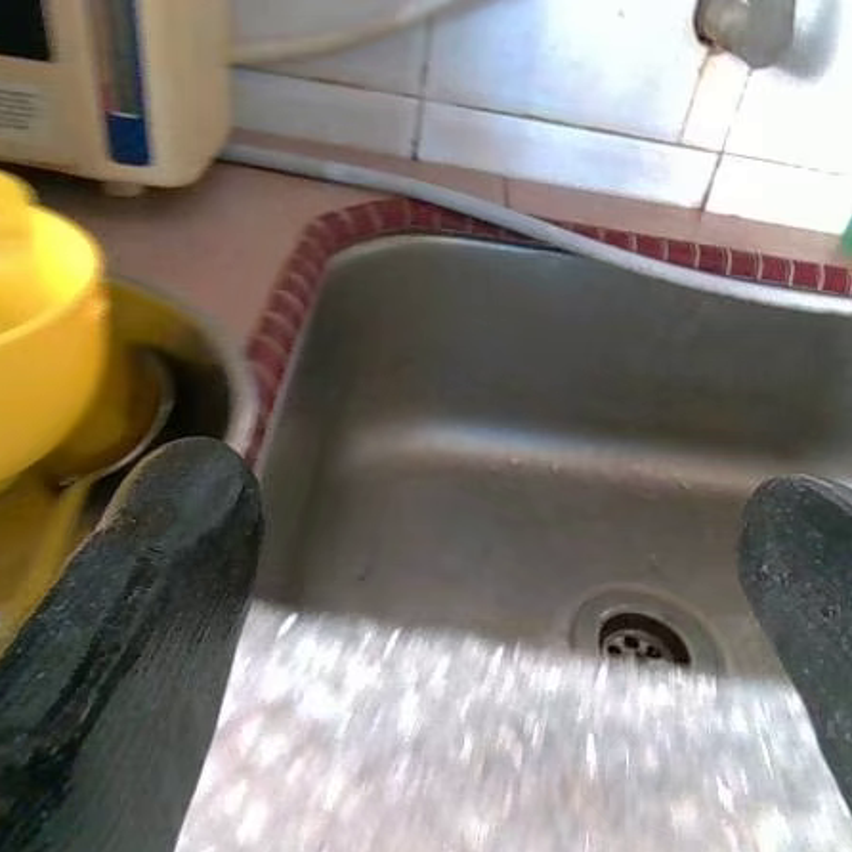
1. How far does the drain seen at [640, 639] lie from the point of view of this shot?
Approximately 44cm.
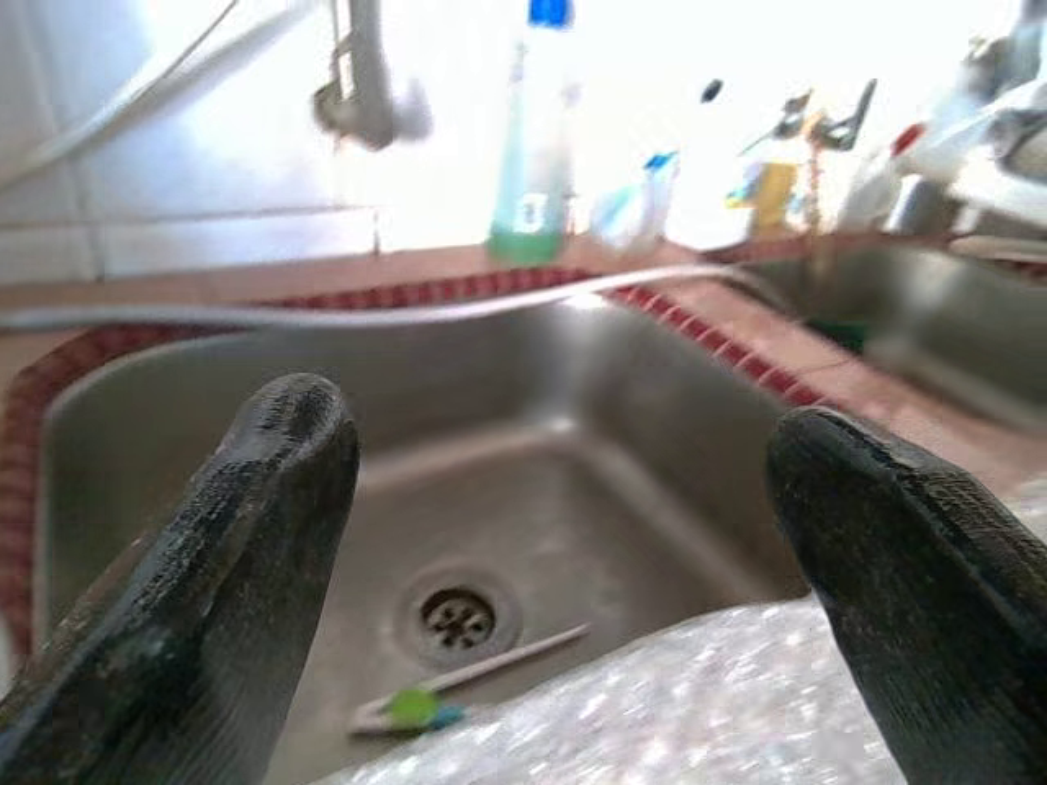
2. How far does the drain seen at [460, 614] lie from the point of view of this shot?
Approximately 45cm.
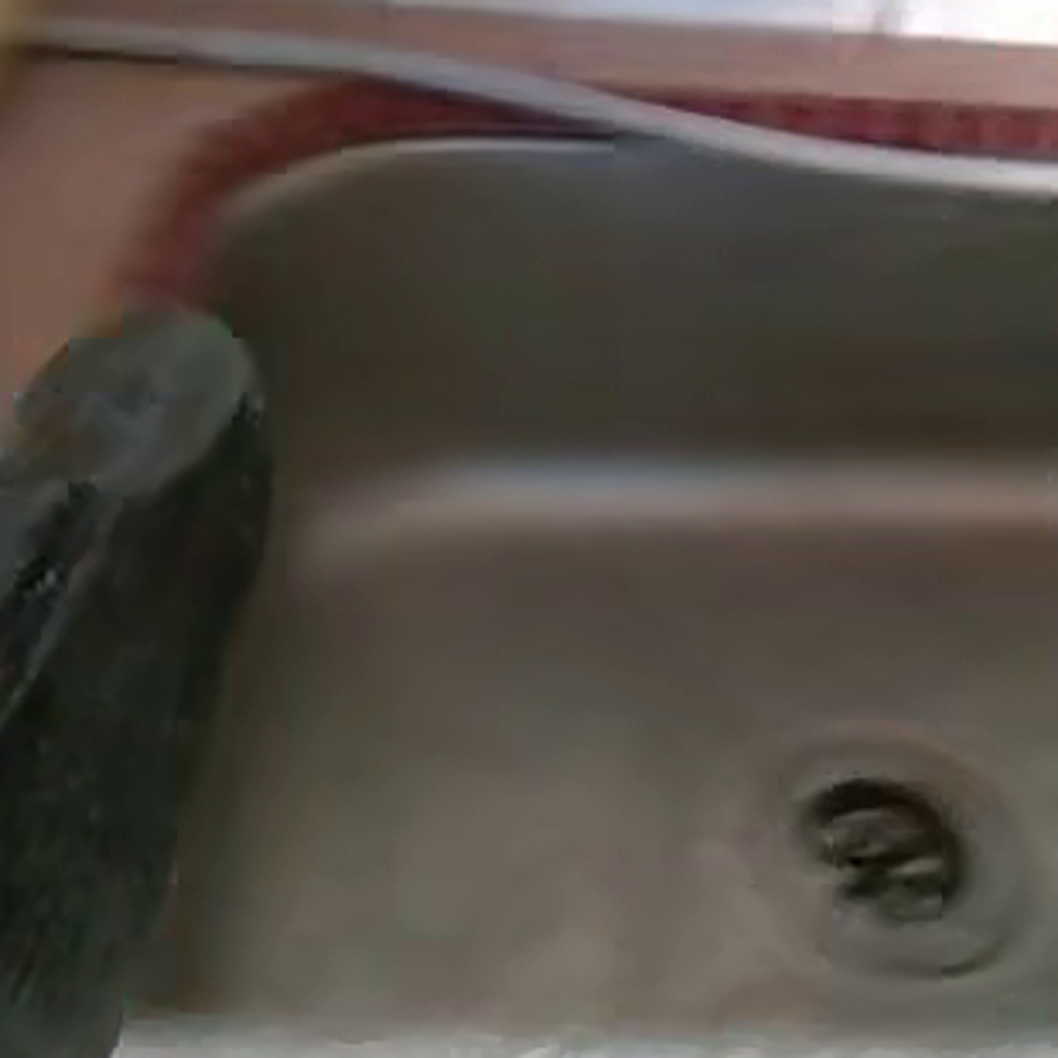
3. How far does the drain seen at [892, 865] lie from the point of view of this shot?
Approximately 41cm.
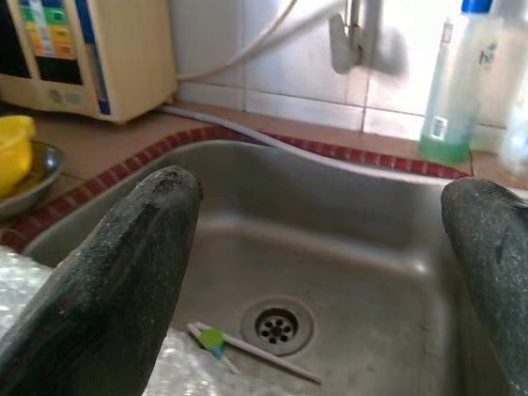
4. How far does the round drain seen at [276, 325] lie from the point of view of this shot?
Approximately 46cm.
